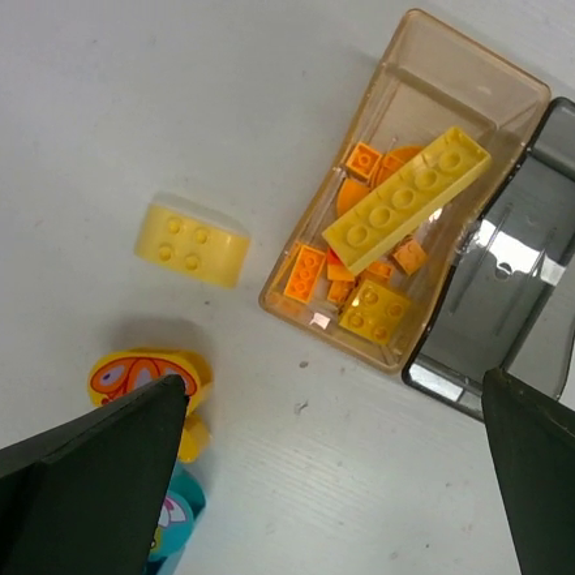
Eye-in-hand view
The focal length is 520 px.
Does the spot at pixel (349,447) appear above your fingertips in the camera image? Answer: No.
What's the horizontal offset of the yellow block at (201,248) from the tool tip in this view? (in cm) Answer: Left: 7.9 cm.
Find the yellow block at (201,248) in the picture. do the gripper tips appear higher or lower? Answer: Lower.
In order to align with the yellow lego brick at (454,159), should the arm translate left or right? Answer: Right.
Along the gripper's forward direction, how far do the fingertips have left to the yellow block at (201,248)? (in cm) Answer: 13.7 cm.
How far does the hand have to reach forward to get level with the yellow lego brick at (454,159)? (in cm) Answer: 16.6 cm.
